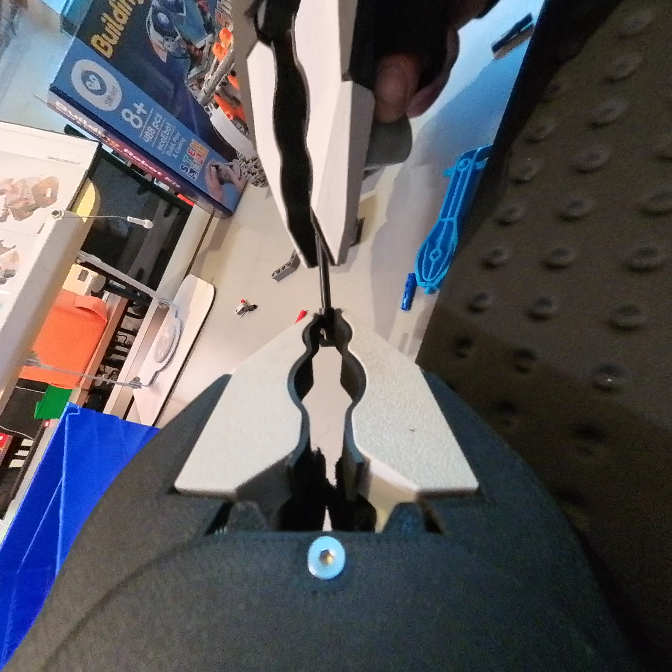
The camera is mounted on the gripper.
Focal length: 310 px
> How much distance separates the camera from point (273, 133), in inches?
5.7 in
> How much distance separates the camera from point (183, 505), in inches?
2.3 in
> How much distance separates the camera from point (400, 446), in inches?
2.8 in
